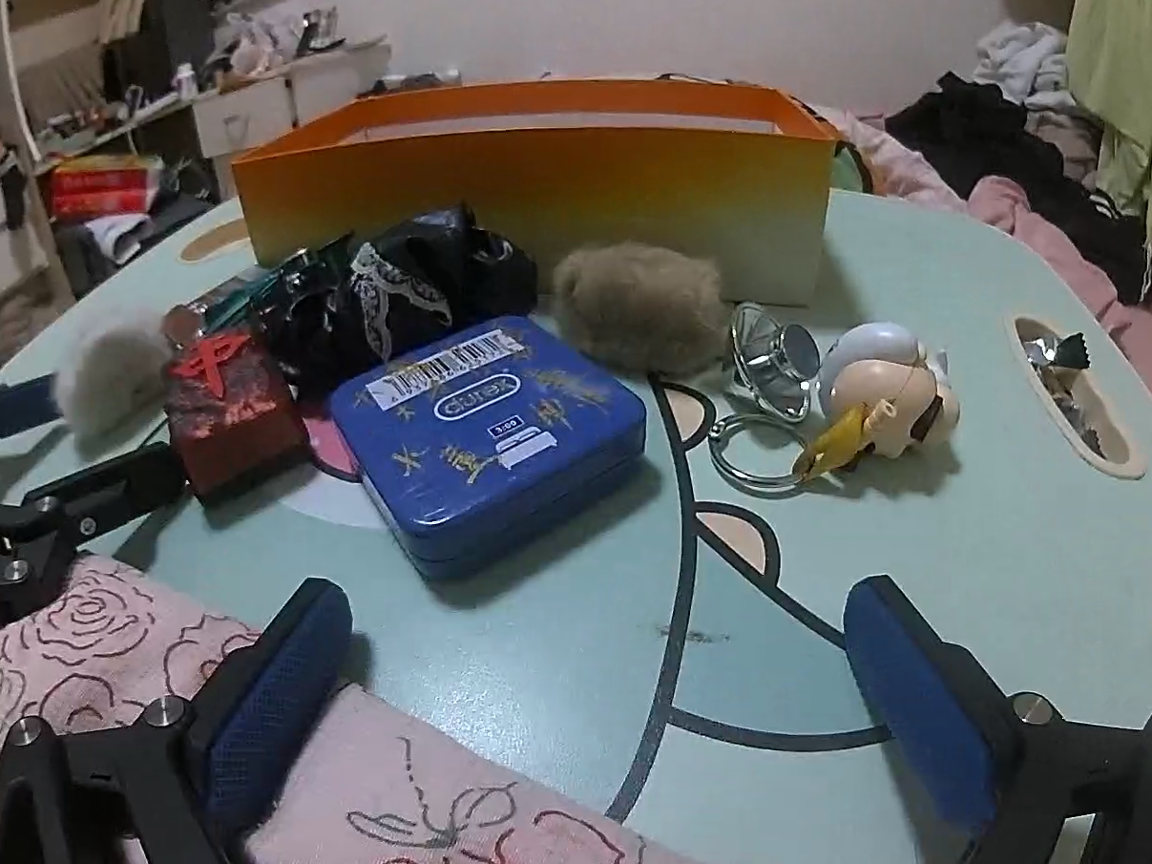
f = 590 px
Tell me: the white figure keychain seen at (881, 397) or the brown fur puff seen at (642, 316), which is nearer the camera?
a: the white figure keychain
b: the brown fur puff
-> a
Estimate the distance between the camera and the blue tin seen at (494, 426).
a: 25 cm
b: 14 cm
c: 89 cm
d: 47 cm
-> b
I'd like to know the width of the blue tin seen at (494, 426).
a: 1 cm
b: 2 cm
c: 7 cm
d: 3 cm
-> c
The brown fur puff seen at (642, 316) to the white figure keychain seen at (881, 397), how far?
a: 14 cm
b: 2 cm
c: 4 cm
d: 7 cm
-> d
